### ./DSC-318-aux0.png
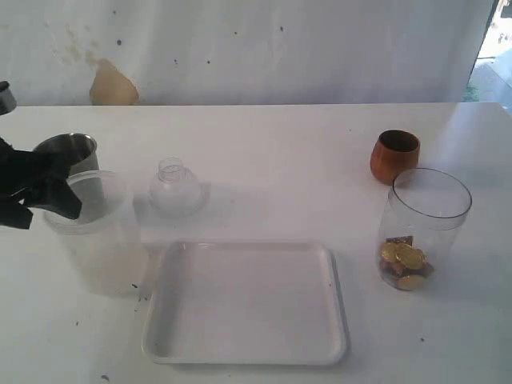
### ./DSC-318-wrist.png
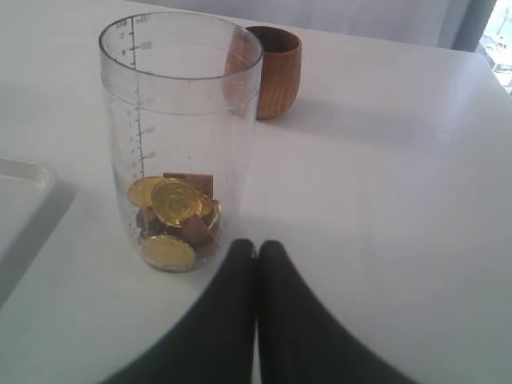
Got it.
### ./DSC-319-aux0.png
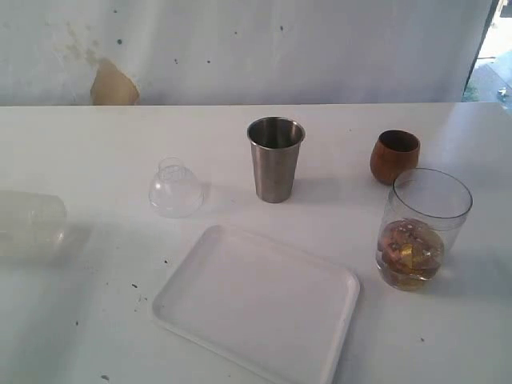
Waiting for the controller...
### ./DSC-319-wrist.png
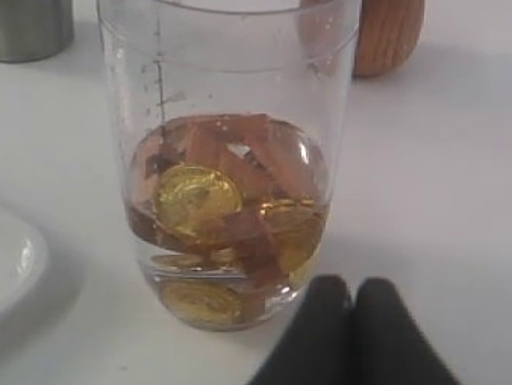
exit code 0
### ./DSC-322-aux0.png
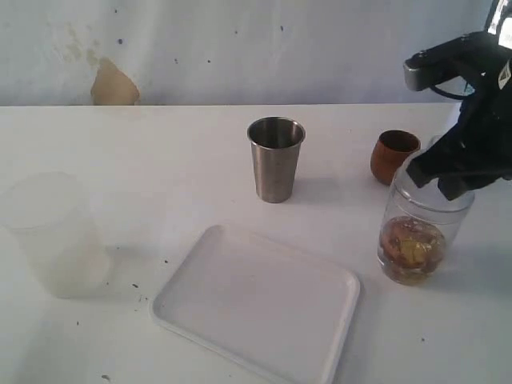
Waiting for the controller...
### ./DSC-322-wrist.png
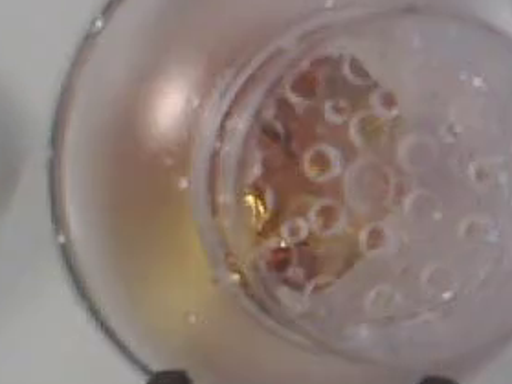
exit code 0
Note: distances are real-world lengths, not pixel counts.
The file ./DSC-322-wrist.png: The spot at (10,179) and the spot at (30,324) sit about 5 cm from each other.
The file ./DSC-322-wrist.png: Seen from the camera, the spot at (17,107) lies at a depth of 30 cm.
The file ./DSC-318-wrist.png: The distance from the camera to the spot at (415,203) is 41 cm.
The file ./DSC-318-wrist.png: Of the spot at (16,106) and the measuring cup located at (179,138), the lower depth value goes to the measuring cup located at (179,138).
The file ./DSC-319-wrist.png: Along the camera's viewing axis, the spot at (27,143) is 41 cm out.
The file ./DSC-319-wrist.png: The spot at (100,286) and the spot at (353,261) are 11 cm apart.
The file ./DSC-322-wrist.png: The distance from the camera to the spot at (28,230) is 30 cm.
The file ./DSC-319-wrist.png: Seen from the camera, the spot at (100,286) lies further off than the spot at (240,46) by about 12 cm.
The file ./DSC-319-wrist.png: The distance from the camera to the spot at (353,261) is 35 cm.
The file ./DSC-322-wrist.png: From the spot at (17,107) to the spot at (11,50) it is 2 cm.
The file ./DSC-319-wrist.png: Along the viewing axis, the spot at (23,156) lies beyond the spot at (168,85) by 18 cm.
